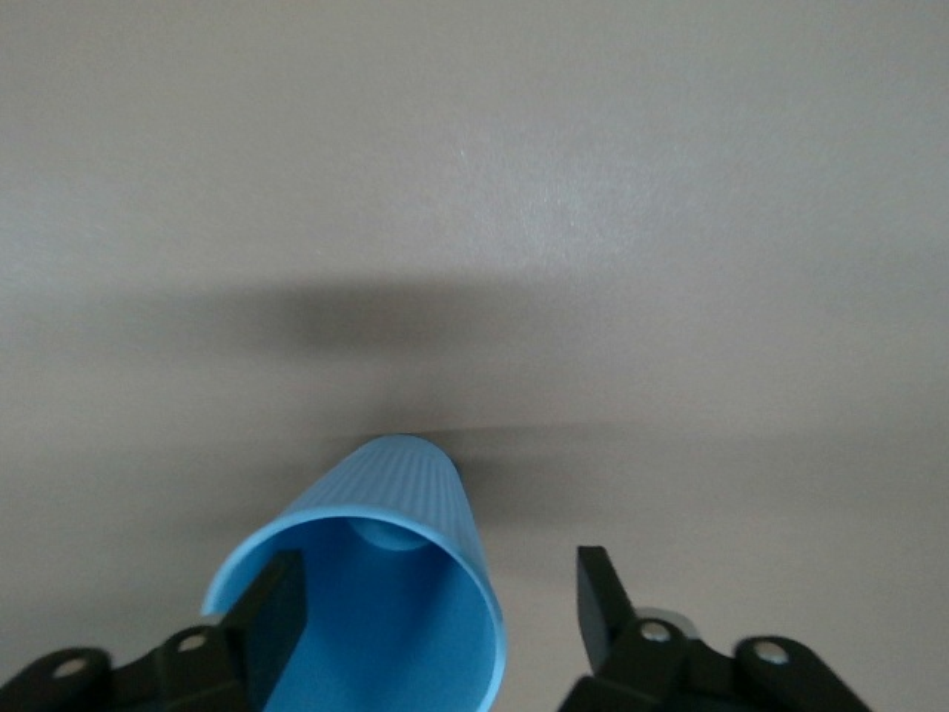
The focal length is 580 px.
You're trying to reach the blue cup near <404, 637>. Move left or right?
left

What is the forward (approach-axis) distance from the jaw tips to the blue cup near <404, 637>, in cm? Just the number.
4.3

